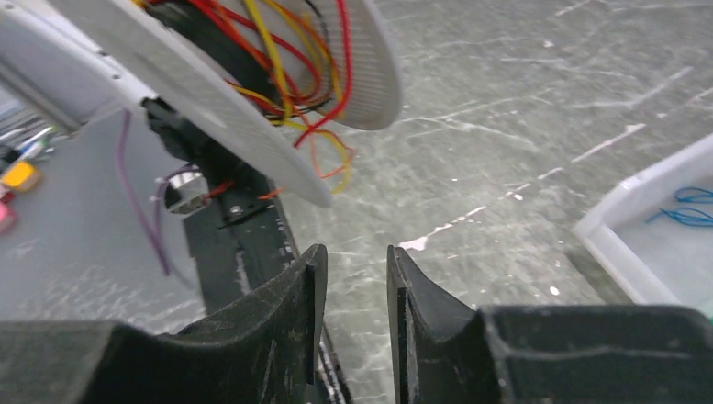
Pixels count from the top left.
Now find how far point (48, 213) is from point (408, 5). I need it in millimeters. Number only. 670
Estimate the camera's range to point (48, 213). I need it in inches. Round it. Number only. 25
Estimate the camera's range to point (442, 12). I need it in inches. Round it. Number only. 25
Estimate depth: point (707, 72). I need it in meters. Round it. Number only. 0.46
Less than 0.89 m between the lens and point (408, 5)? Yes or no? Yes.
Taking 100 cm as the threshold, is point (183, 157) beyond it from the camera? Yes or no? No.
